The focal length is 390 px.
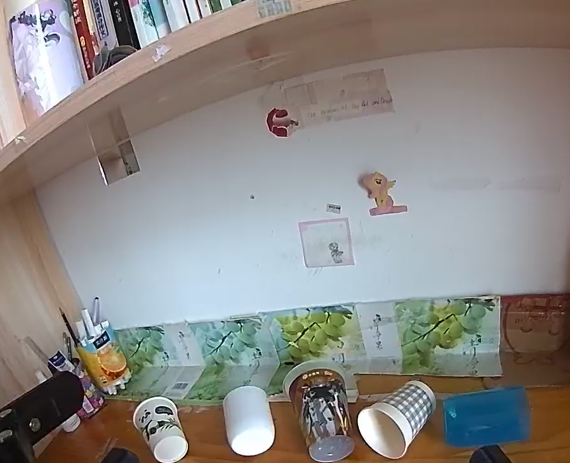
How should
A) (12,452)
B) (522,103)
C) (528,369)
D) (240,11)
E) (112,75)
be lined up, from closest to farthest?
(12,452) → (240,11) → (112,75) → (522,103) → (528,369)

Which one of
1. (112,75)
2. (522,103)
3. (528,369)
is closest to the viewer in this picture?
(112,75)

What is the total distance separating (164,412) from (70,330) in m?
0.304

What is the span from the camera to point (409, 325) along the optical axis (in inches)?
21.68

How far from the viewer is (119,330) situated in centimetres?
75.5

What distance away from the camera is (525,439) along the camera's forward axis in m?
0.330

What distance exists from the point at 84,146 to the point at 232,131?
20.3 cm

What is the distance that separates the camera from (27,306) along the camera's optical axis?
0.631 metres

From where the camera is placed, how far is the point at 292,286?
1.952 feet

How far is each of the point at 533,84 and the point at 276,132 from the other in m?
0.341

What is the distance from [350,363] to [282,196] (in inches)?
11.18

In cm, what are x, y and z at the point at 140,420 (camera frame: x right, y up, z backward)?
(-22.0, -26.7, -50.3)

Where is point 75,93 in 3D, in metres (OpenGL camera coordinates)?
(-0.147, 0.109, -0.243)

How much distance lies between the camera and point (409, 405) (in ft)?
1.308

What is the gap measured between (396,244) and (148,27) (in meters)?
0.410

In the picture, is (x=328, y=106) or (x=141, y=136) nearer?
(x=328, y=106)

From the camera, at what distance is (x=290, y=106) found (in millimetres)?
507

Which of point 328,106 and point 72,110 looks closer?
point 72,110

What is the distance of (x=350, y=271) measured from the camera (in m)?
0.558

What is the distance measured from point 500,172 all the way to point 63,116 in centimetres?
47.2

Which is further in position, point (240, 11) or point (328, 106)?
point (328, 106)

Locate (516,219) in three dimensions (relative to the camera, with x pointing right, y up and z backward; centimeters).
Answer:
(30.0, 3.3, -45.5)

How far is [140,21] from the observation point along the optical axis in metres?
0.347
